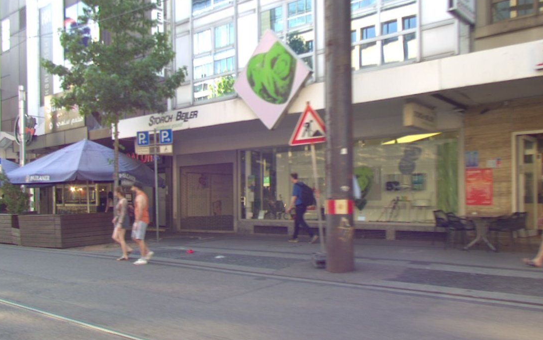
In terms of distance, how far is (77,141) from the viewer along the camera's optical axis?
1852 cm

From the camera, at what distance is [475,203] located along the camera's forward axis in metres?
12.1

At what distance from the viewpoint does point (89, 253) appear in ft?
45.3

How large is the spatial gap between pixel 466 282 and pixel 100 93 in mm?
9506

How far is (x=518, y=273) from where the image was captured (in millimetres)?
8446

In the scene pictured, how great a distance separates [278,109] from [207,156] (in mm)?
6179

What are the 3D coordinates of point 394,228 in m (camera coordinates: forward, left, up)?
(13.55, -3.28, -1.53)

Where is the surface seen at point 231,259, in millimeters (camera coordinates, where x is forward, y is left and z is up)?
(11352, 931, -1993)

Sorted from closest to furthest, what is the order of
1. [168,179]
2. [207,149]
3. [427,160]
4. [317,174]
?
1. [427,160]
2. [317,174]
3. [207,149]
4. [168,179]

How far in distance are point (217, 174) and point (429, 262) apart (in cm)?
1224

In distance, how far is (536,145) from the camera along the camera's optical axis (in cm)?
1320

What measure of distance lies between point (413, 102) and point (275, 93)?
10.7 ft

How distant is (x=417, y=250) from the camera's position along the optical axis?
38.0ft

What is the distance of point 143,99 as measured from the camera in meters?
13.0

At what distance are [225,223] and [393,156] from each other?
625cm

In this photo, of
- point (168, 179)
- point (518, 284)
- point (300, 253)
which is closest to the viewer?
point (518, 284)

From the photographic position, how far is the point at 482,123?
1212cm

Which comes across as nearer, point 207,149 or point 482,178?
point 482,178

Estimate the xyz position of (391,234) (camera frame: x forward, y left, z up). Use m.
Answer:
(13.64, -3.22, -1.71)

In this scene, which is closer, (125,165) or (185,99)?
(125,165)

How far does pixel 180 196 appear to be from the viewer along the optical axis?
61.9 ft

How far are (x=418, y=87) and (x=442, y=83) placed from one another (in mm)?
493
